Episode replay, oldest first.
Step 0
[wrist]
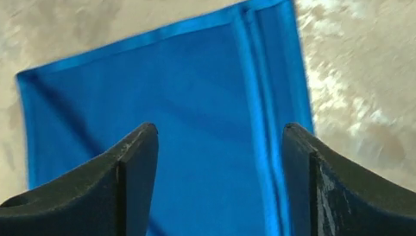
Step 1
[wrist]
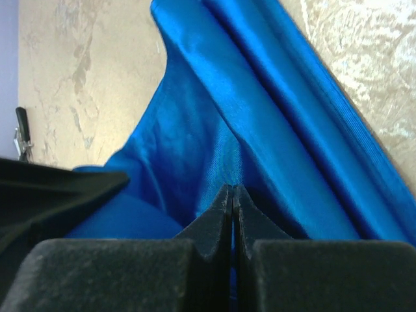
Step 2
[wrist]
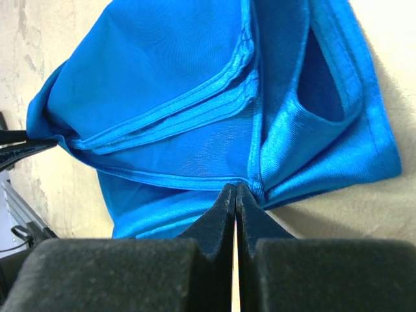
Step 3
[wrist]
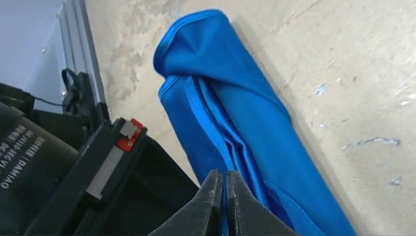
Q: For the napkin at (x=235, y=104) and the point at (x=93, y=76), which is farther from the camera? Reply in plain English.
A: Measured from the camera, the farther of the napkin at (x=235, y=104) and the point at (x=93, y=76) is the point at (x=93, y=76).
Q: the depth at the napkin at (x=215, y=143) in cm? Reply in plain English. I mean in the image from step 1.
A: The napkin at (x=215, y=143) lies at roughly 16.2 centimetres from the camera.
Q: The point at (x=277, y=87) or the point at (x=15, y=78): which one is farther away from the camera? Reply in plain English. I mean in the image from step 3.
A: Ranking the point at (x=277, y=87) and the point at (x=15, y=78) by depth, the farther comes out as the point at (x=15, y=78).
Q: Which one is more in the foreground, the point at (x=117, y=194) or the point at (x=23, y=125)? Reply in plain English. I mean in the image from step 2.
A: In the comparison between the point at (x=117, y=194) and the point at (x=23, y=125), the closer to the camera is the point at (x=117, y=194).
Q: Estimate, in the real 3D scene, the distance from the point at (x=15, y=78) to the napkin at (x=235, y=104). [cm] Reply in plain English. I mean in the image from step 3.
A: As the crow flies, the point at (x=15, y=78) to the napkin at (x=235, y=104) is 60.8 centimetres.
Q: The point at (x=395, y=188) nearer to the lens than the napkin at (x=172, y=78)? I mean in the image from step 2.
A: Yes
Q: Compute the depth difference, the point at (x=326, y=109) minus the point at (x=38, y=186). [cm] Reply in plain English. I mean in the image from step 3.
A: The additional distance from the camera to the point at (x=326, y=109), beyond the point at (x=38, y=186), is 5.0 centimetres.
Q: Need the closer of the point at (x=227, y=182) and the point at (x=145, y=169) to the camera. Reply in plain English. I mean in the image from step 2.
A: Of the two, the point at (x=227, y=182) and the point at (x=145, y=169), the one nearest the camera is the point at (x=227, y=182).
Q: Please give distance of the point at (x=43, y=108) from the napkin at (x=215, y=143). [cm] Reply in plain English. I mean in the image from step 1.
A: The real-world distance between the point at (x=43, y=108) and the napkin at (x=215, y=143) is approximately 36.5 centimetres.
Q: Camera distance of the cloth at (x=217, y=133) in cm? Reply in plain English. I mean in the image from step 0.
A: The cloth at (x=217, y=133) is at a depth of 23.6 centimetres.
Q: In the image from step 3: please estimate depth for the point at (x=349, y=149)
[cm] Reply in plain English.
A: From the lens, the point at (x=349, y=149) is about 18.9 centimetres away.
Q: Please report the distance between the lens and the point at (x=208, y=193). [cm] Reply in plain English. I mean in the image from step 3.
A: The point at (x=208, y=193) has a depth from the camera of 11.3 centimetres.
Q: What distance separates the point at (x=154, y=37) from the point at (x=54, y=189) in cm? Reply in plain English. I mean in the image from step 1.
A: The segment joining the point at (x=154, y=37) and the point at (x=54, y=189) has a length of 12.1 centimetres.
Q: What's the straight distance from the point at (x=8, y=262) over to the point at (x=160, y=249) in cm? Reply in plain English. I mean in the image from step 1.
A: The distance from the point at (x=8, y=262) to the point at (x=160, y=249) is 9.6 centimetres.
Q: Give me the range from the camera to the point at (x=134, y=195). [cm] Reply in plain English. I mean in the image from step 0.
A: In camera coordinates, the point at (x=134, y=195) has a depth of 11.2 centimetres.
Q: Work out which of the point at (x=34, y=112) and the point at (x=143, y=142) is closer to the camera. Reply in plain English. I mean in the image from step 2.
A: Of the point at (x=34, y=112) and the point at (x=143, y=142), nearest the camera position is the point at (x=143, y=142).
